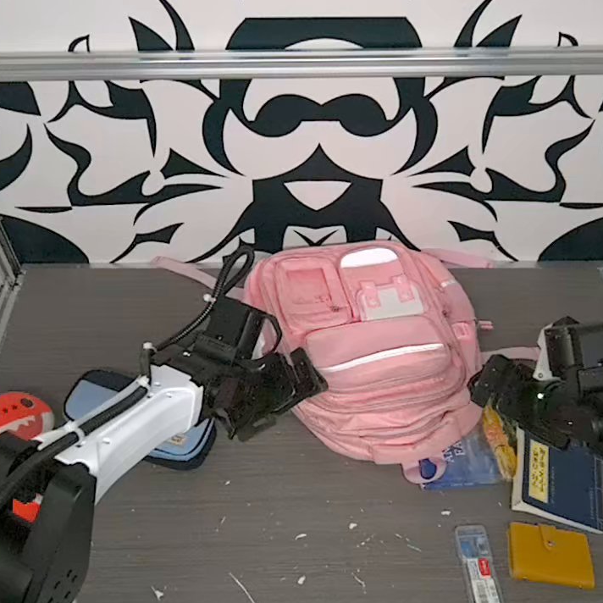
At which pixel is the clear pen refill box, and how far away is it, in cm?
(478, 568), 85.7 cm
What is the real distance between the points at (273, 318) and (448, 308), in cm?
46.5
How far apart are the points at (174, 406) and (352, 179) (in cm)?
67.1
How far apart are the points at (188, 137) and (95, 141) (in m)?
0.157
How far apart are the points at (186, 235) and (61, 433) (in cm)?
76.4
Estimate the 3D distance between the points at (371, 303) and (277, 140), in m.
0.319
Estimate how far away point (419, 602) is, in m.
0.847
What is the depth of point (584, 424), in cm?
61.1
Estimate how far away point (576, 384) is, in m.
0.650
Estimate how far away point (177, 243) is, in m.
1.245
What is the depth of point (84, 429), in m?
0.532
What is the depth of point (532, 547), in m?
0.875
